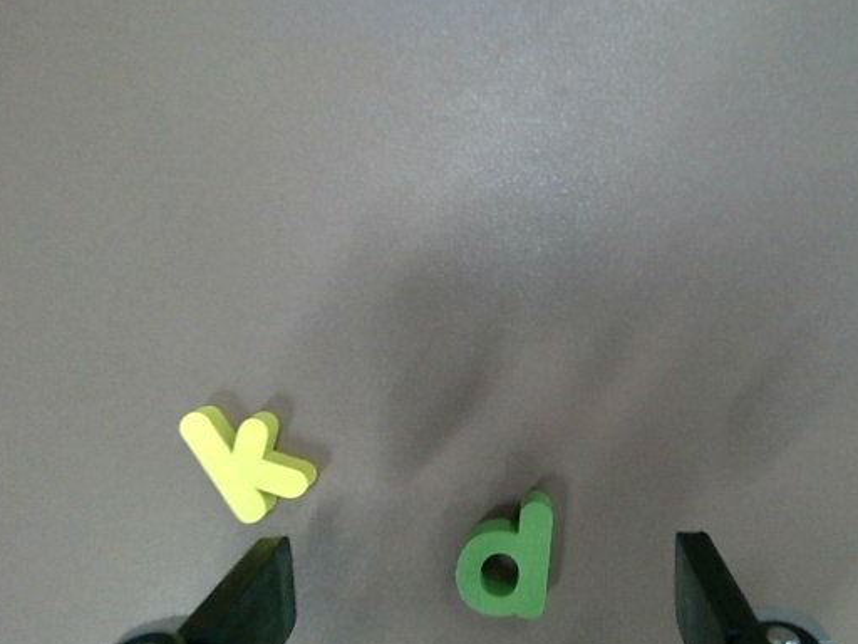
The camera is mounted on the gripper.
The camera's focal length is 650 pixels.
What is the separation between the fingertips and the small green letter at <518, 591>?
Close to 0.7 inches.

